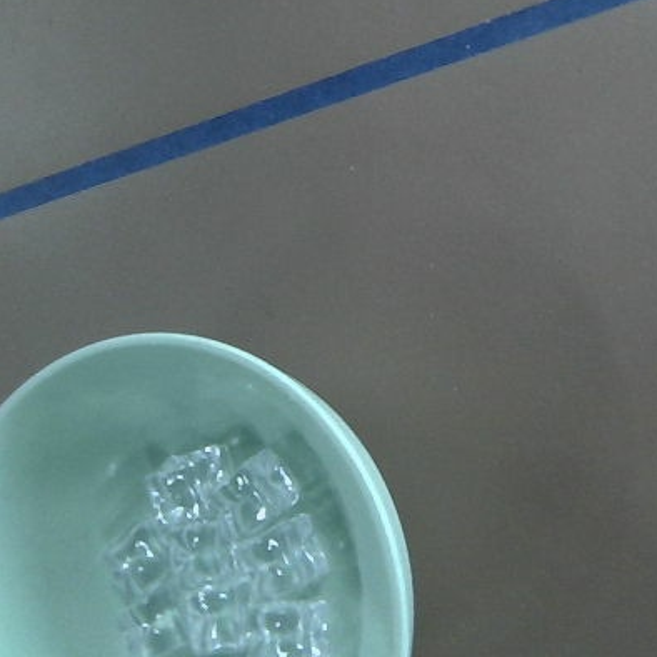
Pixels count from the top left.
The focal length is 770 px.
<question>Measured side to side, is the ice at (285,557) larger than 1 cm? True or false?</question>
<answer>true</answer>
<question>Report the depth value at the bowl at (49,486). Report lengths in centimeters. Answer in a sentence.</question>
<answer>Relative to the camera, the bowl at (49,486) sits at a depth of 23.3 cm.</answer>
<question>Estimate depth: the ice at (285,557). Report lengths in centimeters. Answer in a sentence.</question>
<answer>The ice at (285,557) appears at a camera distance of 23.3 cm.</answer>
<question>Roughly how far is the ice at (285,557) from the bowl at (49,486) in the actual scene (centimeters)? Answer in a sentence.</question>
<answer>The distance separating the ice at (285,557) and the bowl at (49,486) is roughly 7.5 cm.</answer>
